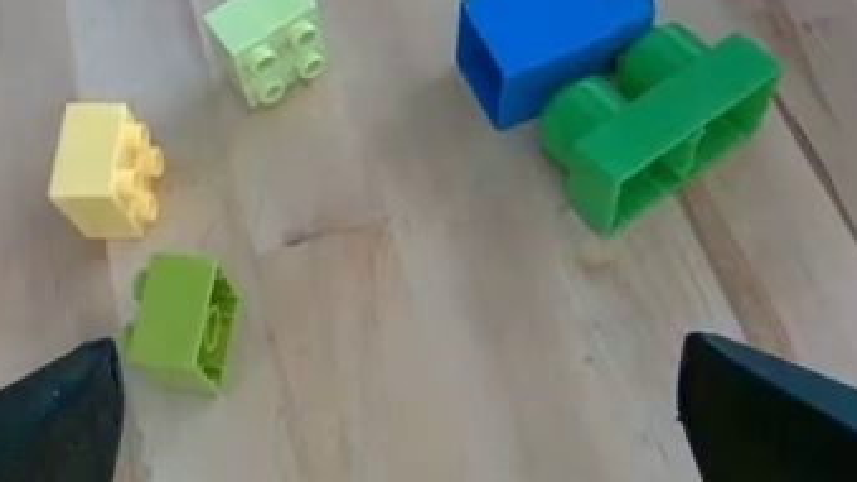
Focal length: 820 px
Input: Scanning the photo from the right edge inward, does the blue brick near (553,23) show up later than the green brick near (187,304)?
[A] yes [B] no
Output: B
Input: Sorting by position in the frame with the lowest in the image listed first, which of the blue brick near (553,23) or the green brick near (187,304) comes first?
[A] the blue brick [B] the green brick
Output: B
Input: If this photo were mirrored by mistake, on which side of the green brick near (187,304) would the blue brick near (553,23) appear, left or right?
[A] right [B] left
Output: B
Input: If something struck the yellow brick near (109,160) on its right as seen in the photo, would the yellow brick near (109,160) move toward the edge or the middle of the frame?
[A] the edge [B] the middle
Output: A
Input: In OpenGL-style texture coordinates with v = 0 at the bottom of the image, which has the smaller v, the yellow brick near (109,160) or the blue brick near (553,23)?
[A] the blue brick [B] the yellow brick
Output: B
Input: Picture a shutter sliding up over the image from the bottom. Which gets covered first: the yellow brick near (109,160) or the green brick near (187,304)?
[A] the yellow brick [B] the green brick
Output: B
